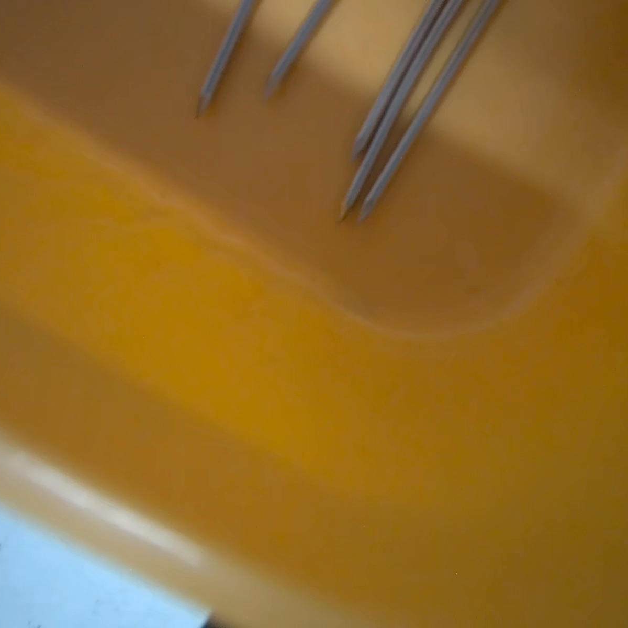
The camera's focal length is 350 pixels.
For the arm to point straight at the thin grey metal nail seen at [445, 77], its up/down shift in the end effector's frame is 0.095 metres up.
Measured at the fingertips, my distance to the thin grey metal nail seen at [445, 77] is 0.100 metres.
